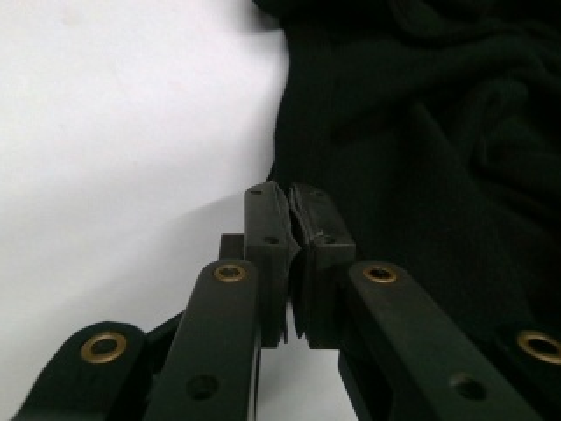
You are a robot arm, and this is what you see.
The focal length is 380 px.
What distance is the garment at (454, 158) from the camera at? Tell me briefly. Estimated at 5.4 inches.
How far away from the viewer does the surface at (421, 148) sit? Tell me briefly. 5.5 inches or so.
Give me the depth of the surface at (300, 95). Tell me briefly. 5.5 inches from the camera.
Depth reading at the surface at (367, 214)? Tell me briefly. Somewhere near 4.9 inches.
